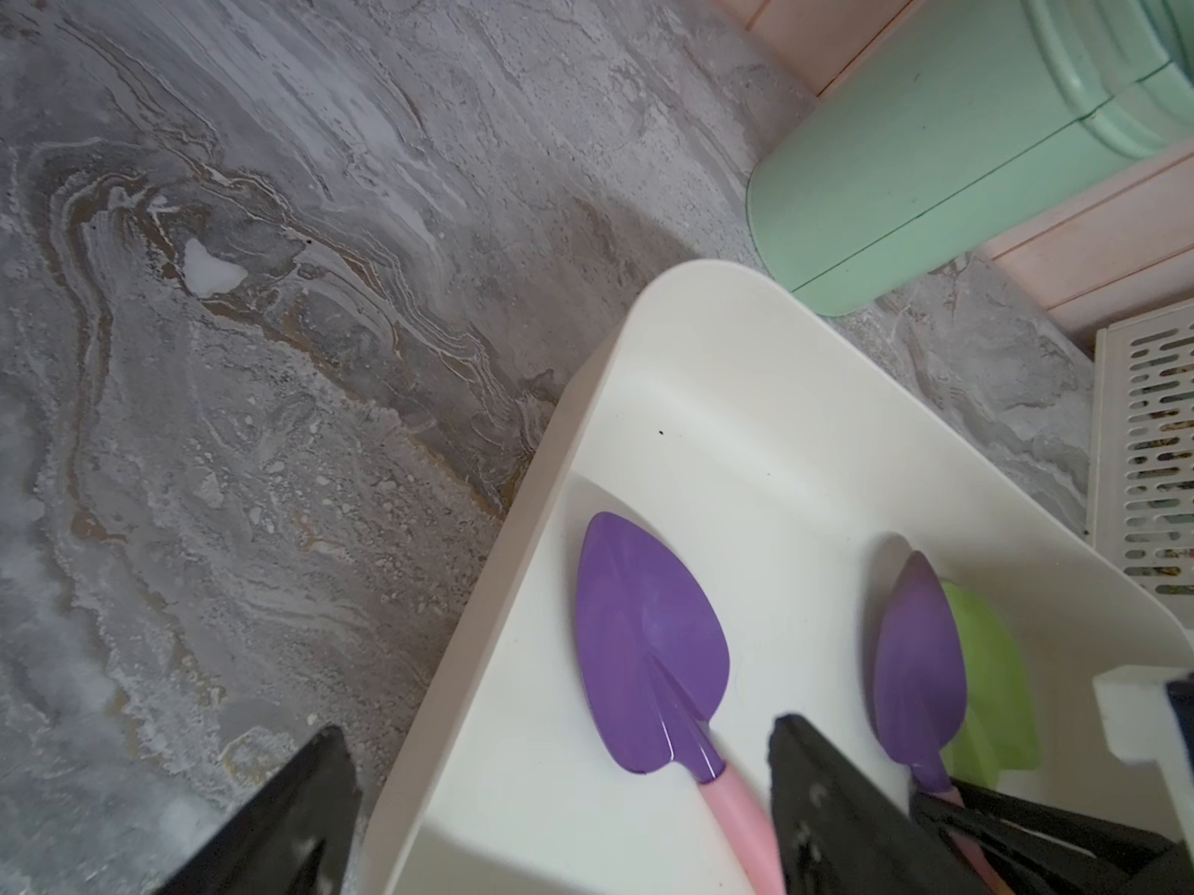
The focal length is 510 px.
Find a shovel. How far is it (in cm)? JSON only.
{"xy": [653, 659], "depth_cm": 20.1}
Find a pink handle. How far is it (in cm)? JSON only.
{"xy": [744, 821], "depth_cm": 20.9}
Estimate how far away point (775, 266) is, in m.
0.29
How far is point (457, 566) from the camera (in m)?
0.20
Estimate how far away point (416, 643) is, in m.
0.19
